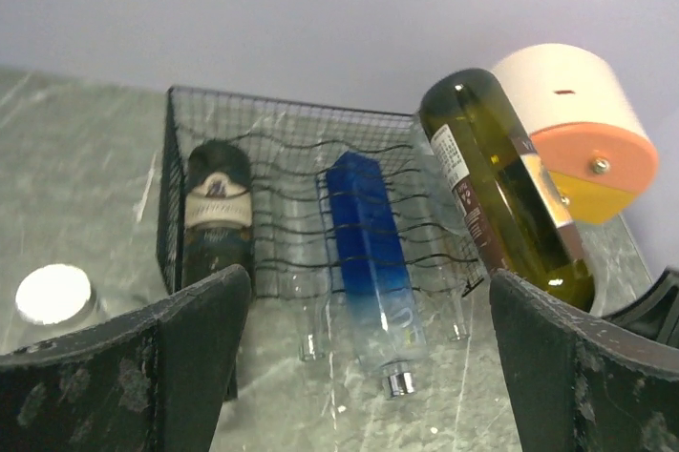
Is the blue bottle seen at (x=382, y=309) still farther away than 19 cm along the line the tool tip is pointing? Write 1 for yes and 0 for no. 0
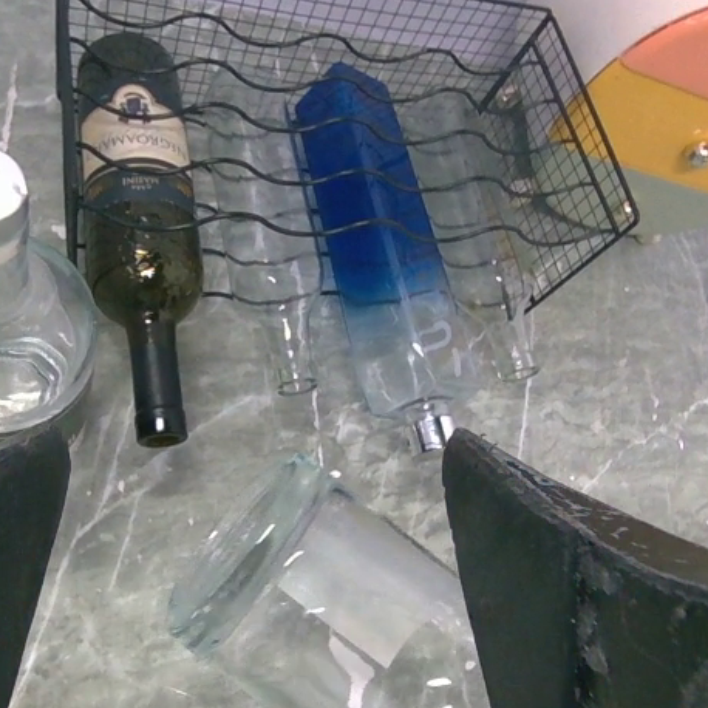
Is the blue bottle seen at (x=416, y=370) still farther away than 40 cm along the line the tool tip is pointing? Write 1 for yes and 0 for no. 0
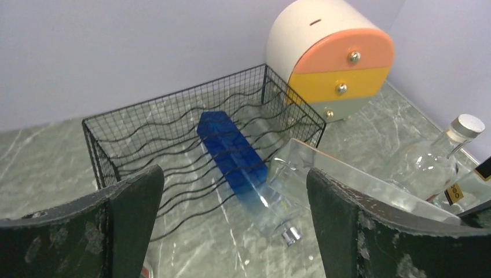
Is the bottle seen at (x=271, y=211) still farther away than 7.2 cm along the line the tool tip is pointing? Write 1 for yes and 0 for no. 1
